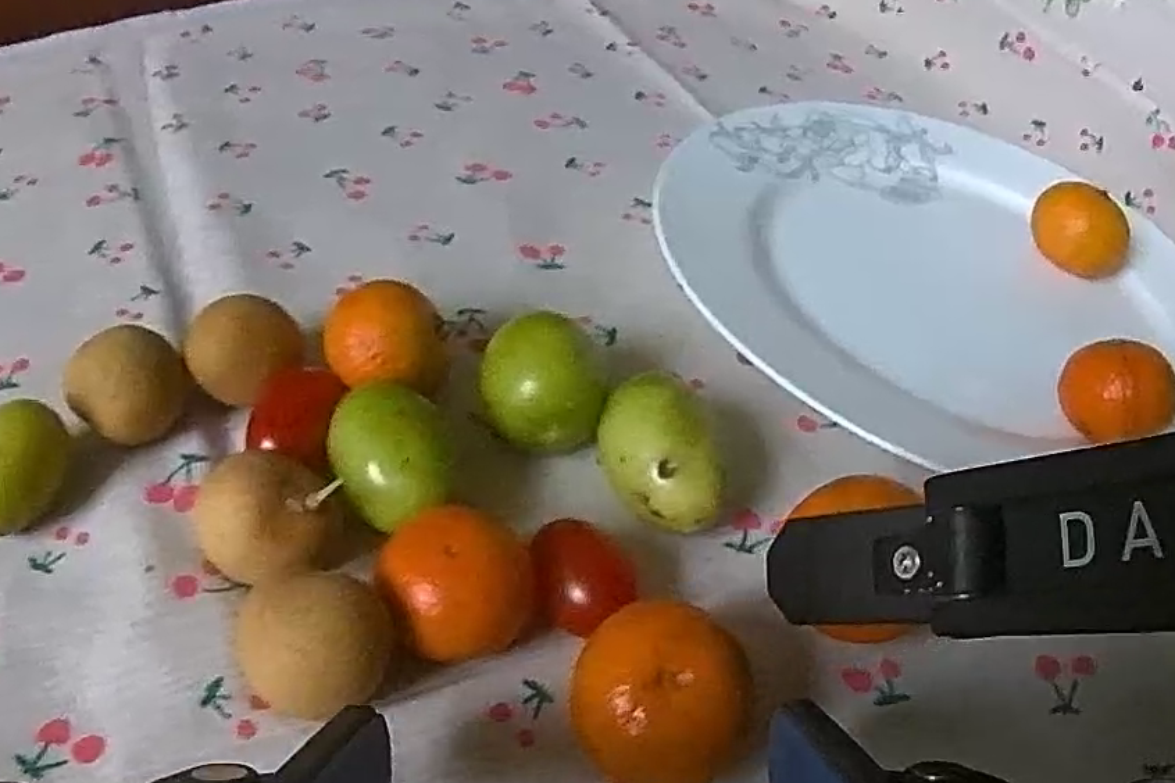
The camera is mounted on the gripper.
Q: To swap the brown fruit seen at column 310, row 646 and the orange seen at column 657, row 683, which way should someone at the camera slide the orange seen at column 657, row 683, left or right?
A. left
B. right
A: A
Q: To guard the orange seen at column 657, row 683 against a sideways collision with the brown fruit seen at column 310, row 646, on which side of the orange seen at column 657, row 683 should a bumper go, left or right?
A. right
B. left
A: B
